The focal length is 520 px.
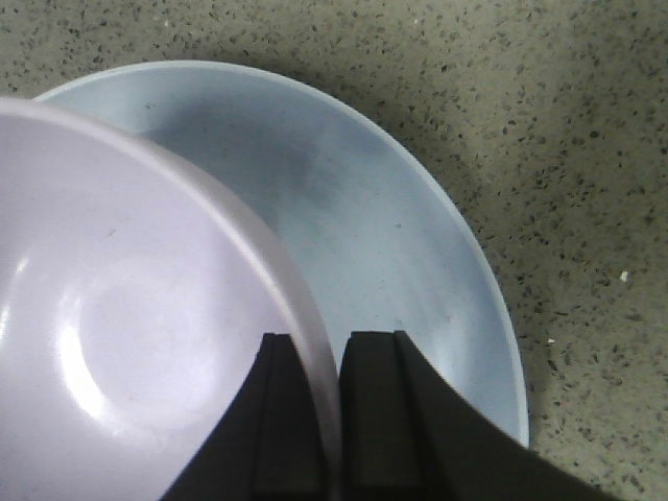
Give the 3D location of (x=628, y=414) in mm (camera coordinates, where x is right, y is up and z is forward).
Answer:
(94, -58, 166)

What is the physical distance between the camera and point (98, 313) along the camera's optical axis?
167 millimetres

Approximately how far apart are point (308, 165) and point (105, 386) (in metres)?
0.098

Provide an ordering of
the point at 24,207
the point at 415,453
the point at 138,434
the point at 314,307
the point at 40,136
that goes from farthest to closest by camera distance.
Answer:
the point at 138,434 → the point at 24,207 → the point at 40,136 → the point at 314,307 → the point at 415,453

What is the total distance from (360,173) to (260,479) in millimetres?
114

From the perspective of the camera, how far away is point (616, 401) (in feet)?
0.548

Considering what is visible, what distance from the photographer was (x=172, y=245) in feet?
0.497

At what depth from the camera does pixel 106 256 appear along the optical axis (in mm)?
161

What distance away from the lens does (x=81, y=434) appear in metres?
0.167

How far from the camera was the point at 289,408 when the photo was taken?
3.50 inches

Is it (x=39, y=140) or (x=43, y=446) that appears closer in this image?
(x=39, y=140)

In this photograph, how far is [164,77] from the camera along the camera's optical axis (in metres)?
0.178

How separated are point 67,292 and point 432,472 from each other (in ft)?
0.459

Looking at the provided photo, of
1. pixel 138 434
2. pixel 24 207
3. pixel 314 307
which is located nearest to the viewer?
pixel 314 307

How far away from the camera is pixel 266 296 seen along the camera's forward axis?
5.64 inches

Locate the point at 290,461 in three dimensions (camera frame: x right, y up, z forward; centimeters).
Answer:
(-0.6, -3.2, 7.2)

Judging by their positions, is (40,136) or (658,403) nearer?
(40,136)

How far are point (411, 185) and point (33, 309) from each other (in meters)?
0.126

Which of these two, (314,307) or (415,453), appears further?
(314,307)

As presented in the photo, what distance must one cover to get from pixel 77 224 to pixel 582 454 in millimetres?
173

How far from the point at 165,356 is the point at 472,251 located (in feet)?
0.330

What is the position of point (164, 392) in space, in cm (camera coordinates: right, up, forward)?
(-5.4, -5.1, 16.7)

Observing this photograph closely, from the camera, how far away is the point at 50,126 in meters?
0.116
